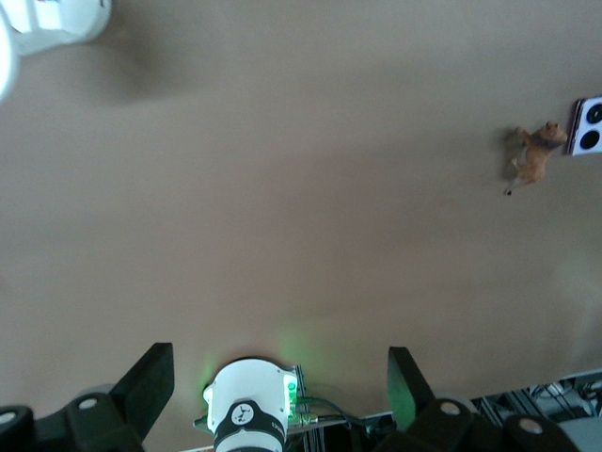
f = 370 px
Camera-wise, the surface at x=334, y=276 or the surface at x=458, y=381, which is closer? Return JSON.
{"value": "surface at x=334, y=276"}

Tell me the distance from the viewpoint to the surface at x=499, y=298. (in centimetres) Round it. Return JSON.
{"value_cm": 71}

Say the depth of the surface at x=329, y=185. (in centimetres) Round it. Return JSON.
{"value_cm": 56}

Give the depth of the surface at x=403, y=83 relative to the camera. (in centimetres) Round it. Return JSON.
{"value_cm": 51}

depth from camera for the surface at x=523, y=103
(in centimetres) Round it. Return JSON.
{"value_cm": 54}

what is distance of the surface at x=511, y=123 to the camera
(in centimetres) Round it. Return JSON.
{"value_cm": 55}

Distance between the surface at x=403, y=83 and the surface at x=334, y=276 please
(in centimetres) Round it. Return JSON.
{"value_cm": 33}

